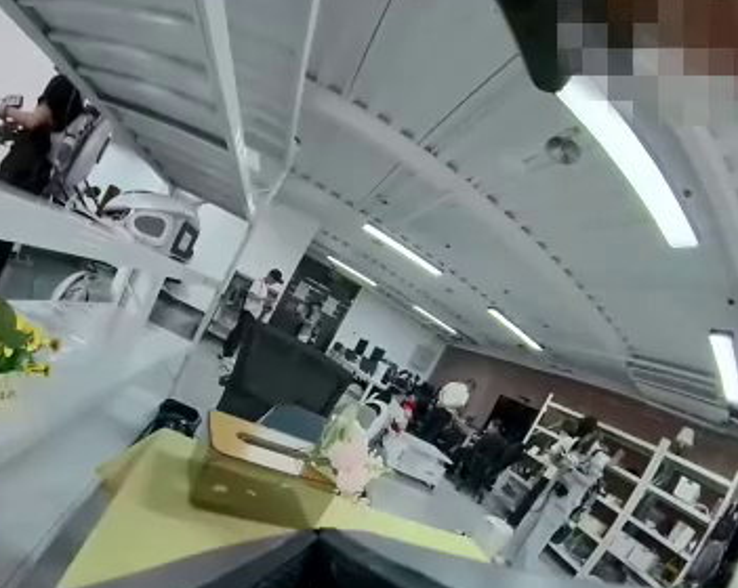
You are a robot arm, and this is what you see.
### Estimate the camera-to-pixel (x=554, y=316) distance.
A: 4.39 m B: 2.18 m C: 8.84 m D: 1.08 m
A

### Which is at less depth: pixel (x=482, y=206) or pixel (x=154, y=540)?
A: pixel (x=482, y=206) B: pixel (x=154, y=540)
B

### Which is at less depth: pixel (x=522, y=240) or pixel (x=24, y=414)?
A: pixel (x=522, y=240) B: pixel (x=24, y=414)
B

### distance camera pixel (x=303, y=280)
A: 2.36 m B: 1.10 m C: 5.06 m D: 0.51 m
C

